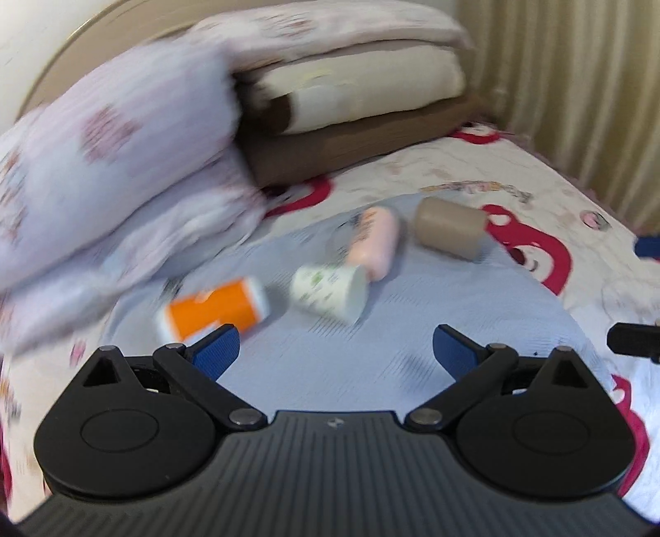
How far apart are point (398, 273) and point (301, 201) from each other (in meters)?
0.252

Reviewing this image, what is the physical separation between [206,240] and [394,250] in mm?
283

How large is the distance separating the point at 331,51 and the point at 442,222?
376 mm

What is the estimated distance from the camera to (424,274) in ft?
1.334

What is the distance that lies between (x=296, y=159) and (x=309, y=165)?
0.094ft

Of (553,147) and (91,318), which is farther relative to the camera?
(553,147)

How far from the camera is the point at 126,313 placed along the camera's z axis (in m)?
0.397

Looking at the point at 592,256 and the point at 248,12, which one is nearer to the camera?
the point at 592,256

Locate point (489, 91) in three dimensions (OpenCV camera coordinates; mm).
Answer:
(621, -656, 981)

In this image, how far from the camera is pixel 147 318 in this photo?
15.47 inches

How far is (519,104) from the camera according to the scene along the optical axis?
0.892 m

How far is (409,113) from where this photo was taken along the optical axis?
62.0cm

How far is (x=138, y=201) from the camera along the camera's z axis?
0.370 metres

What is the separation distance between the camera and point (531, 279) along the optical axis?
387 mm

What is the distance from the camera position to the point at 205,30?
1.419 ft

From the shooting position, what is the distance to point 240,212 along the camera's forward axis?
45.9cm

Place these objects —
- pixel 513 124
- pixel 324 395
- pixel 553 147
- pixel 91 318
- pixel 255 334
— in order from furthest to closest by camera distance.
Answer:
pixel 513 124 > pixel 553 147 > pixel 91 318 > pixel 255 334 > pixel 324 395

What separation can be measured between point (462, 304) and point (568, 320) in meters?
0.167

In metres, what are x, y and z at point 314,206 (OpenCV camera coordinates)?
(-0.033, -0.091, 0.556)

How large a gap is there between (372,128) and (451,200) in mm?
220

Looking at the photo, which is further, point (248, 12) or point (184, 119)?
point (248, 12)

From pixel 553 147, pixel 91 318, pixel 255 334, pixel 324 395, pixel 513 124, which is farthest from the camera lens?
pixel 513 124

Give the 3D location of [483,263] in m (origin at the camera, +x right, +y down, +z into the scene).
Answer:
(0.217, 0.009, 0.408)
